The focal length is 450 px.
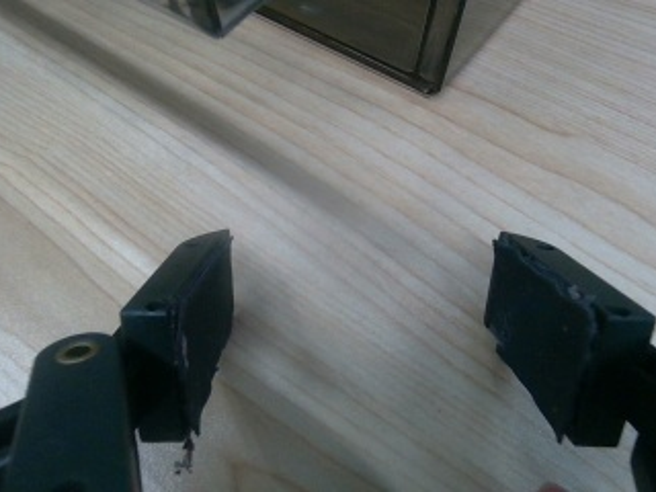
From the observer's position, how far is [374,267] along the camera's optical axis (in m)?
0.114

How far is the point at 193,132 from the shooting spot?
13.5 centimetres

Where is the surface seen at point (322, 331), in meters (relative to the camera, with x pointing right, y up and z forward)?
(-0.001, -0.020, 0.106)

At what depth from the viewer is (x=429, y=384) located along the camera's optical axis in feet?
0.329

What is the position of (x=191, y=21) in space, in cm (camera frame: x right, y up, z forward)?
(-1.7, 2.7, 5.4)

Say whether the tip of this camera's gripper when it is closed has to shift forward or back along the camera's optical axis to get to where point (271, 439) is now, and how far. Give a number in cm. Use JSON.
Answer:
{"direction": "back", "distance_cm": 1.9}

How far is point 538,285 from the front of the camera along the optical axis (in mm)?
77

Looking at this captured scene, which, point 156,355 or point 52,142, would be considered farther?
point 52,142

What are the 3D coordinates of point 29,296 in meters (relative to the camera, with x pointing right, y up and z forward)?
(-0.074, -0.012, 0.108)

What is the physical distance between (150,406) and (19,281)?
0.068 meters

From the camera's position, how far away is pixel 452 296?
11.1 centimetres

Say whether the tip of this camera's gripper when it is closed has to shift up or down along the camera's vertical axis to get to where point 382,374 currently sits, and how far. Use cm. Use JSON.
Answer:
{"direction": "down", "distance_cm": 2.3}

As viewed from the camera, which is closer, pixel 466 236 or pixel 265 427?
pixel 265 427

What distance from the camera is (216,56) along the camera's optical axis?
0.498 feet

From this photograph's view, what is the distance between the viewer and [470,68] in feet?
0.495

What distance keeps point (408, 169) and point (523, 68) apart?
2.42 inches

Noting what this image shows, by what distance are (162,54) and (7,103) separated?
5.2 centimetres

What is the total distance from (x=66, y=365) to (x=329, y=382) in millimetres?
56

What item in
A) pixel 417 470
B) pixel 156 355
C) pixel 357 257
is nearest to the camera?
pixel 156 355

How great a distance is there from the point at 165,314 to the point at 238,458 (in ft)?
0.148

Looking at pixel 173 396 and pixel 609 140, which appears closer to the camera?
pixel 173 396

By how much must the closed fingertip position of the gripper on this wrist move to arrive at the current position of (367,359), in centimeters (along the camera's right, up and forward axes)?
(0.3, -2.0, -1.0)

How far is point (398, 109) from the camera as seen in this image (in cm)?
14.1

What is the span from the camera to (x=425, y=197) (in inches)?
4.91

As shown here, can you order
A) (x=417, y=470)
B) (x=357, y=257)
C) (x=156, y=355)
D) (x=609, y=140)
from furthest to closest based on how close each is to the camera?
(x=609, y=140), (x=357, y=257), (x=417, y=470), (x=156, y=355)

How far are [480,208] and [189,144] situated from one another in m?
0.086

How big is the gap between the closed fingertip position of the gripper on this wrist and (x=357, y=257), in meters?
0.005
